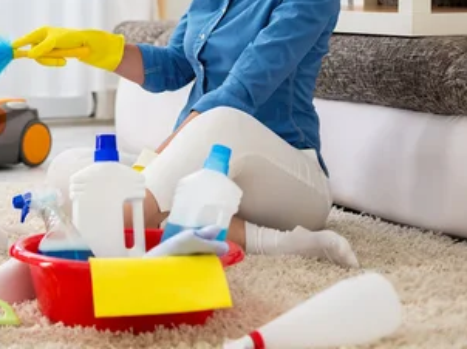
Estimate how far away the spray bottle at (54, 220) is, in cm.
350.1
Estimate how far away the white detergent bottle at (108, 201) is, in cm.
346.4
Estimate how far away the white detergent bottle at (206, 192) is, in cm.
346.4
